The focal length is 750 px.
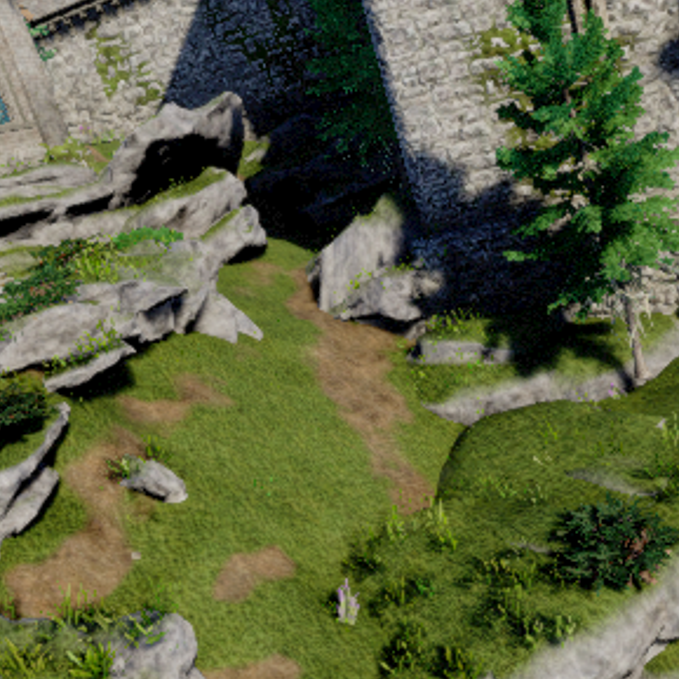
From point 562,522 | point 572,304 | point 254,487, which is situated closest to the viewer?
point 562,522

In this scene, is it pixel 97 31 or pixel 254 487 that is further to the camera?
pixel 97 31

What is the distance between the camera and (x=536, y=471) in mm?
16529

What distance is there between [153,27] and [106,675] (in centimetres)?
3373

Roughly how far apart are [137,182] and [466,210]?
11501 mm

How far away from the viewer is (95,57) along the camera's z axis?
38.4 meters

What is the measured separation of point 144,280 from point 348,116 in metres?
14.5

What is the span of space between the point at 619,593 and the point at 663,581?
3.48ft

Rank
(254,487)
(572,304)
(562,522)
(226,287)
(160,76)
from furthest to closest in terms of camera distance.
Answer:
(160,76)
(226,287)
(572,304)
(254,487)
(562,522)

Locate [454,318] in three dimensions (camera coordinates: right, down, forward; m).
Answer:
(3.44, -0.63, 22.28)

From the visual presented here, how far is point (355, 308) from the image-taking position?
23.0m

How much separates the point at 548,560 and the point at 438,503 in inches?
124

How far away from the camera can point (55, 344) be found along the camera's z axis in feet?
50.1

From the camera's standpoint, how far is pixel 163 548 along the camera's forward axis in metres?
13.5

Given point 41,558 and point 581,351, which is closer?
point 41,558

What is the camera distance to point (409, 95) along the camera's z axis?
2139 cm

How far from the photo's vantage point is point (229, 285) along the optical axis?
24548 mm

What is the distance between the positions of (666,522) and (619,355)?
6.20 meters

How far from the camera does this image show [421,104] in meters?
21.4

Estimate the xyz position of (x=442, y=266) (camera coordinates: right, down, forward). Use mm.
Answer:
(3052, -2136, 22026)

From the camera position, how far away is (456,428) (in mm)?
19327

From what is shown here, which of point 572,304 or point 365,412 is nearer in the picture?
point 365,412

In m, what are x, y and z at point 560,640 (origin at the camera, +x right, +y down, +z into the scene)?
(3.65, 4.96, 12.37)
